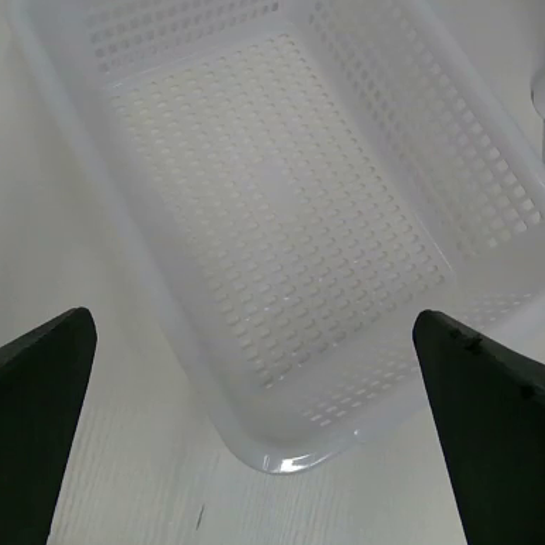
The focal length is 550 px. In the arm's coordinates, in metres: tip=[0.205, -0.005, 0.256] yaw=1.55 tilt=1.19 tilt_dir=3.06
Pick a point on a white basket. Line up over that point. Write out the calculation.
White basket: at (309, 171)
Where the gripper would land: (217, 378)
Gap right in the picture ~ 0.075 m
Gap up in the picture ~ 0.175 m
Picture right, in the arm's axes = (cos(yaw), sin(yaw)) = (cos(1.55), sin(1.55)) = (0.021, 1.000)
Picture up, in the arm's axes = (-sin(yaw), cos(yaw)) = (-1.000, 0.021)
Move = gap right * picture right + gap up * picture up = 0.075 * (0.021, 1.000) + 0.175 * (-1.000, 0.021) = (-0.173, 0.079) m
New position = tip + move = (0.205, -0.005) + (-0.173, 0.079) = (0.032, 0.074) m
Distance to move = sqrt((-0.173)**2 + 0.079**2) = 0.190 m
Lined up before moving (within 0.02 m)? 0.190 >= 0.02, so no
